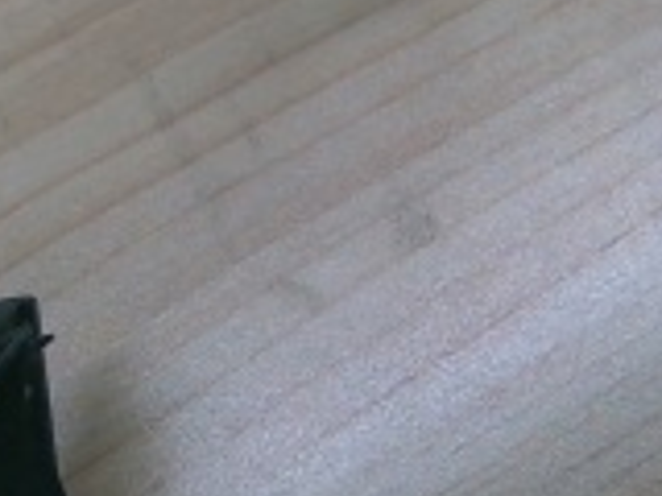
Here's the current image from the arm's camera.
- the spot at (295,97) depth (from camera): 12.0 centimetres
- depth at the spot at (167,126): 12.0 centimetres
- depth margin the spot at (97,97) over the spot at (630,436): 2.1 centimetres
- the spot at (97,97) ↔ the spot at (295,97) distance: 2.7 centimetres
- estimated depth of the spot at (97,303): 11.2 centimetres
